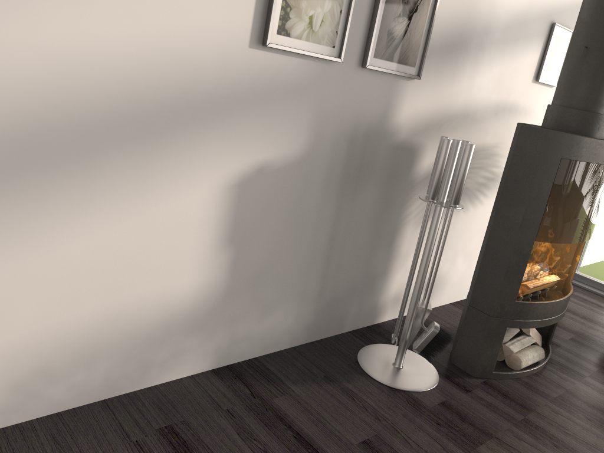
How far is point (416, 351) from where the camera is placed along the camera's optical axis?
241cm

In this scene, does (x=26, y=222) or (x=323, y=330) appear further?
(x=323, y=330)

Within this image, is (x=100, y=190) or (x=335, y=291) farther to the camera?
(x=335, y=291)

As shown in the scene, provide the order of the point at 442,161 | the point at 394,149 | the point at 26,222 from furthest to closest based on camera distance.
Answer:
the point at 394,149 > the point at 442,161 > the point at 26,222

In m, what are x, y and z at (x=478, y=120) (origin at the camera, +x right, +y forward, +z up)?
(1.00, 2.97, 0.49)

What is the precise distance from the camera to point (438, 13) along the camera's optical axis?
246 centimetres

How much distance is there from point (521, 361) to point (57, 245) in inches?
89.1

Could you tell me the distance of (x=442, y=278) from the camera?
10.8ft

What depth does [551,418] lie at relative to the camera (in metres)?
2.36

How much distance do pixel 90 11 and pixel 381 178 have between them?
153 centimetres

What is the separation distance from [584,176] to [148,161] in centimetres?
191

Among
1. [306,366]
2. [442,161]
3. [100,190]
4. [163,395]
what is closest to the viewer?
[100,190]

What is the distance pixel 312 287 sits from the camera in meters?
2.50

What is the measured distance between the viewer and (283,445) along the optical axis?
187 cm

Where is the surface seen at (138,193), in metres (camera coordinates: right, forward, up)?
(-0.55, 1.76, 0.04)

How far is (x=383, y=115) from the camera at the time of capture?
8.00 ft

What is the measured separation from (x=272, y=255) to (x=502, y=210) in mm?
1095

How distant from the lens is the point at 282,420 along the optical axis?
2.00 meters

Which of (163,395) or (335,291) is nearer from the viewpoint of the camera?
(163,395)

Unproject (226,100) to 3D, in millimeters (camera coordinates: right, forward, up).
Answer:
(-269, 1867, 378)

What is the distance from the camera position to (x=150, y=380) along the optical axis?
80.3 inches

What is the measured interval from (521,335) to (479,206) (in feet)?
2.75

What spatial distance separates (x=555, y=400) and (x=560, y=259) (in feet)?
2.34
